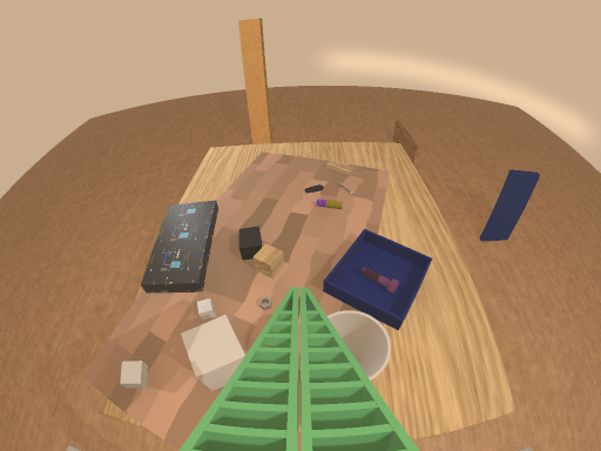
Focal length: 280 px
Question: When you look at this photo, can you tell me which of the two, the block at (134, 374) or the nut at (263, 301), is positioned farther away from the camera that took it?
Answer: The nut.

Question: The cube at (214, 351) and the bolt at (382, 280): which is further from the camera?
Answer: The bolt.

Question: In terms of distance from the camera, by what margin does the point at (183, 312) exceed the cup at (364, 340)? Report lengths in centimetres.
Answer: 10.0 centimetres.

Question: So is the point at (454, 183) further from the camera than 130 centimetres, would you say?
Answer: Yes.

